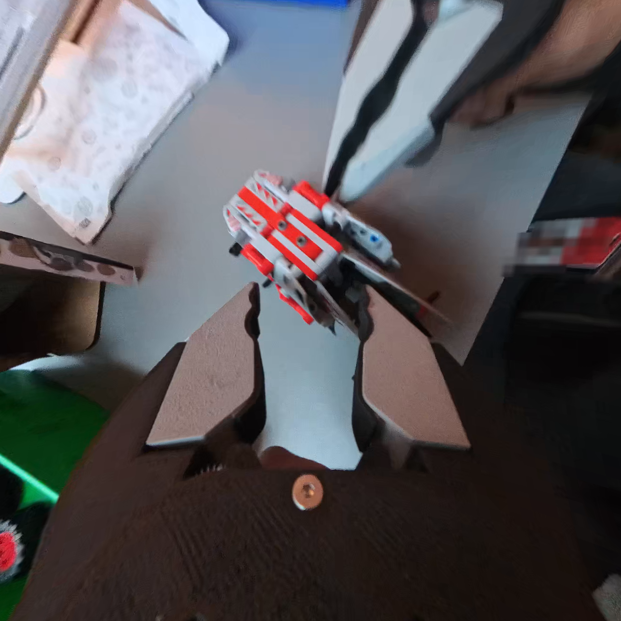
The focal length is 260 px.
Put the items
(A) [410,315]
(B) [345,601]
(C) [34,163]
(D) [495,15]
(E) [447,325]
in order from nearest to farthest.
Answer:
(B) [345,601] → (D) [495,15] → (A) [410,315] → (E) [447,325] → (C) [34,163]

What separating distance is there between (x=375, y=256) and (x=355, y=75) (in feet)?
0.325

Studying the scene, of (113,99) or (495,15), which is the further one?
(113,99)

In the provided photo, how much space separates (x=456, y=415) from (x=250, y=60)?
38.3cm

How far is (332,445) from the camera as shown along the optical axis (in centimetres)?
21.3

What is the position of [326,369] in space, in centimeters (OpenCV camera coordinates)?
(1.3, 5.0, 22.2)

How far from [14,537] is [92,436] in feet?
0.458

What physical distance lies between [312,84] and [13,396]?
40.1 centimetres

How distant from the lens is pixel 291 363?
0.230 metres

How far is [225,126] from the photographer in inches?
10.98

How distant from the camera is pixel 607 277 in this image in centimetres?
20.6

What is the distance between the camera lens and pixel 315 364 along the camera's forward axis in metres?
0.225

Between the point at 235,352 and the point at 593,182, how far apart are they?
0.413 metres

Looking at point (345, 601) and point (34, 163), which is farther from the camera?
point (34, 163)

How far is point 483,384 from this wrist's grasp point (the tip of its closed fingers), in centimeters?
23.8

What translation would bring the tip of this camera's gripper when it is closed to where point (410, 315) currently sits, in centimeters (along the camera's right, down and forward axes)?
(6.4, 1.8, 1.2)

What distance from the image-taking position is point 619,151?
1.141 ft

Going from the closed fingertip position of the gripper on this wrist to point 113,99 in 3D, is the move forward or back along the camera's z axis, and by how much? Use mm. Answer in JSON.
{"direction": "forward", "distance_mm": 139}

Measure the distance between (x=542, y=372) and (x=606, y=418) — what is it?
0.172 ft

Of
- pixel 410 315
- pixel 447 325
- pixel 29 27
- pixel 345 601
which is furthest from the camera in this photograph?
pixel 29 27

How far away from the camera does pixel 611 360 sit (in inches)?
6.94

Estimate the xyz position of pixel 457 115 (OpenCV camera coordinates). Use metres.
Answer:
(0.098, -0.131, 0.175)

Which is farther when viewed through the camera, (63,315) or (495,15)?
(63,315)

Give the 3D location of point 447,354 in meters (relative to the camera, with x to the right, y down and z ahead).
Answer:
(0.046, 0.015, 0.087)

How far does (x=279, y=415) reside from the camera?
22.6 cm

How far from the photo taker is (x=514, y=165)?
210 mm

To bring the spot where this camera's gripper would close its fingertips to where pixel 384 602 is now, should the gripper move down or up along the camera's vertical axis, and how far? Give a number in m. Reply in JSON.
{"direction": "down", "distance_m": 0.058}
